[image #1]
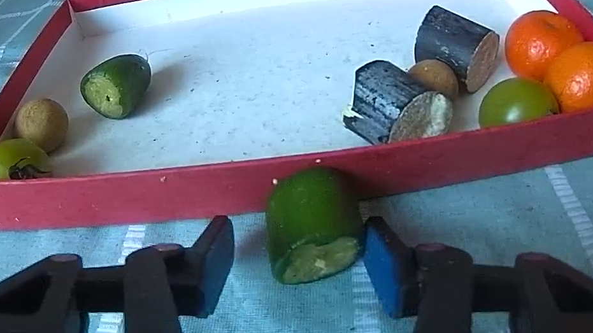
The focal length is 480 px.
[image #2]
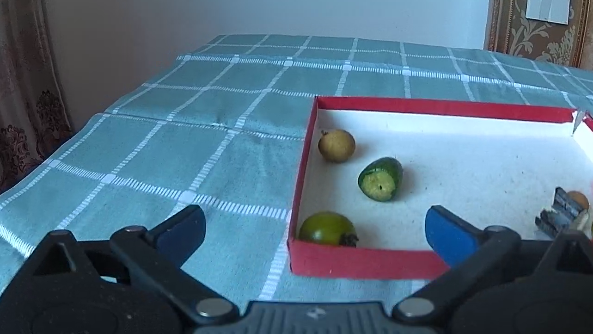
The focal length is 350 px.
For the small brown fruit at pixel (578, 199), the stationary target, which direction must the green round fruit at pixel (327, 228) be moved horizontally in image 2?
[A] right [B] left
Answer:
A
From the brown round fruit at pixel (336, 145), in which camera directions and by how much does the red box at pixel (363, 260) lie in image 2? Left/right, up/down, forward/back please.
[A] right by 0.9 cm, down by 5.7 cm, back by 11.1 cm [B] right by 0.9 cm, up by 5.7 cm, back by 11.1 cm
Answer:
A
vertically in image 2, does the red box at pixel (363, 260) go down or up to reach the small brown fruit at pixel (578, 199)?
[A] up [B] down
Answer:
A
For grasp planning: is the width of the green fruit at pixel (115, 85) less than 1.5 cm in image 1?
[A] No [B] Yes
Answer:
A
